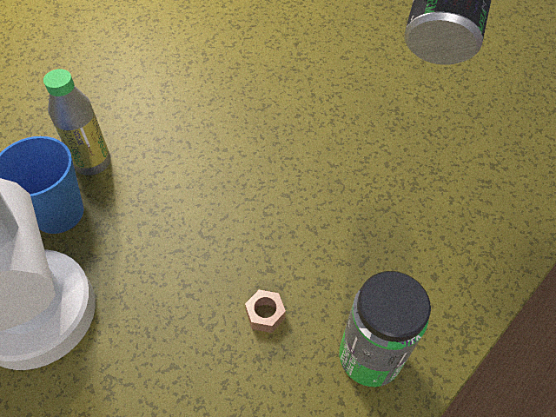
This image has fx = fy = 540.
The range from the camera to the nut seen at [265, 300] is 23.4 in.
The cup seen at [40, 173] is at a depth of 25.6 in.
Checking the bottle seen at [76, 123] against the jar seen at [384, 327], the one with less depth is the jar.
